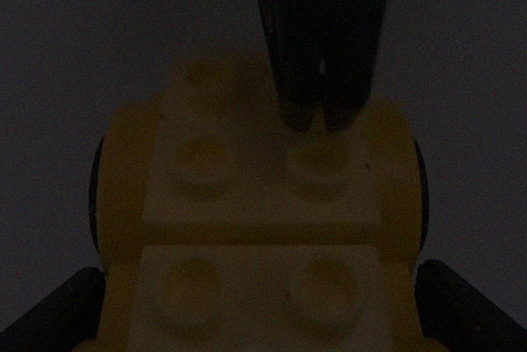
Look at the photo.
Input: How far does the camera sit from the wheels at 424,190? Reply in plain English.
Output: About 88 mm from the camera.
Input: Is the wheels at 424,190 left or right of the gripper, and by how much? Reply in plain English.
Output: 29 mm right.
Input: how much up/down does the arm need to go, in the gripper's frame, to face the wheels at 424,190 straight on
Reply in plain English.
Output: Shift 21 mm up to line up.
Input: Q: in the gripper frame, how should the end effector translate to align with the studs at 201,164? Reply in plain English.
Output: It needs 9 mm left and 32 mm up.
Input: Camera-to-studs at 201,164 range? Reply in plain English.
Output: It's 76 mm away.
